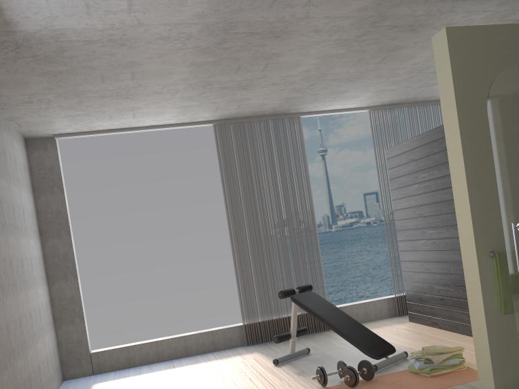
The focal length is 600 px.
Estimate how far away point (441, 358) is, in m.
4.96
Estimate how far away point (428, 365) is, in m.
4.95
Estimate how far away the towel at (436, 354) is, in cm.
497.6
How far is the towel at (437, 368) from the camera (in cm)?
496.5
